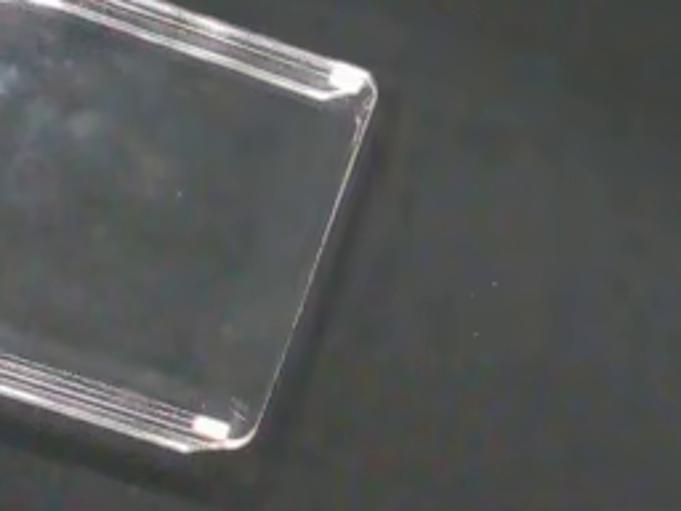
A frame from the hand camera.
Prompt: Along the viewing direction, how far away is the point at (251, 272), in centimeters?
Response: 35.1

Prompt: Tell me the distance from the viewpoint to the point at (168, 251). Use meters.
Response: 0.350

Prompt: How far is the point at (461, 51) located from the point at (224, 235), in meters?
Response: 0.077

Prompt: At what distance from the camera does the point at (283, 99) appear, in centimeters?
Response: 37.2

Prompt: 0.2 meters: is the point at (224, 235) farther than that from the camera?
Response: yes

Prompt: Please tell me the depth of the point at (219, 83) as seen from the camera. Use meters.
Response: 0.371

